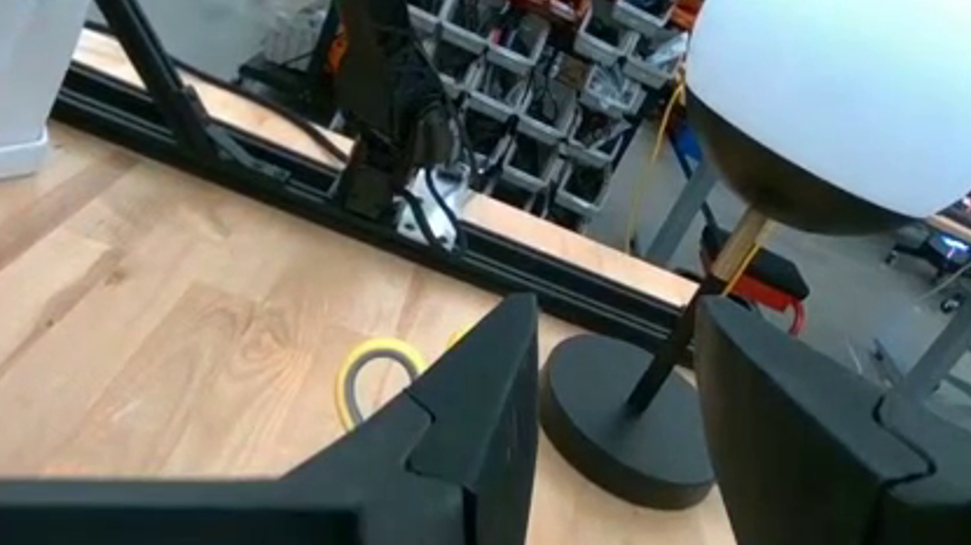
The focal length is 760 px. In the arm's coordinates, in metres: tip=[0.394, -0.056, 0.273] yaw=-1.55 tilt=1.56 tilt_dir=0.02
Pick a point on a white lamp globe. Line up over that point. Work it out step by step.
White lamp globe: pixel (859, 59)
Going straight down, the gripper lands: below the picture
Offset right in the picture ≈ 0.152 m
Offset up in the picture ≈ 0.303 m
Picture right, in the arm's axes = (cos(yaw), sin(yaw)) = (cos(-1.55), sin(-1.55)) = (0.021, -1.000)
Picture up, in the arm's axes = (-sin(yaw), cos(yaw)) = (1.000, 0.021)
Move = offset right × picture right + offset up × picture up = 0.152 × (0.021, -1.000) + 0.303 × (1.000, 0.021) = (0.306, -0.146) m
Target = tip + move = (0.394, -0.056) + (0.306, -0.146) = (0.700, -0.202) m
Distance to move = √(0.306² + (-0.146)²) = 0.339 m
Already lined up (within 0.02 m)? 0.339 ≥ 0.02, so no
